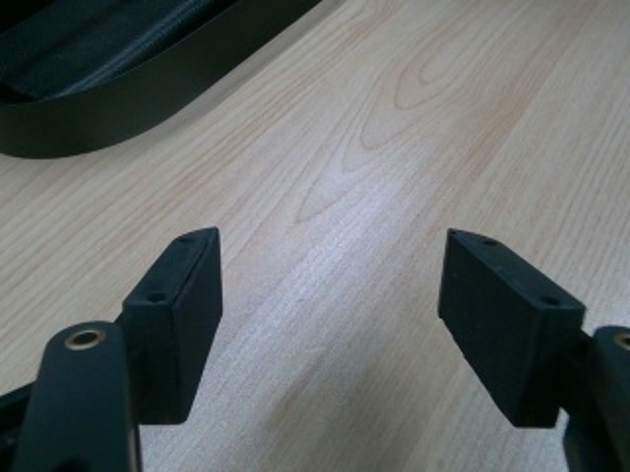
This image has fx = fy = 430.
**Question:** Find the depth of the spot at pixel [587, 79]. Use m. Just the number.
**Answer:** 0.196

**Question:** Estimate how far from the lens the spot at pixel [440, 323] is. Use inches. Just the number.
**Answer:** 5.3

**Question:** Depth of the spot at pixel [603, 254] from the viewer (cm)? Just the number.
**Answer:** 14.4

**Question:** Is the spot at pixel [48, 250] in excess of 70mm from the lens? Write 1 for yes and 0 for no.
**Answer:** 1

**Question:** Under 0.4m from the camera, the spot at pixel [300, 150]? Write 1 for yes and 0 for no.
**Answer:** 1

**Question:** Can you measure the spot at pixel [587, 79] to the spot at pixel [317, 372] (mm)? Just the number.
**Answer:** 177

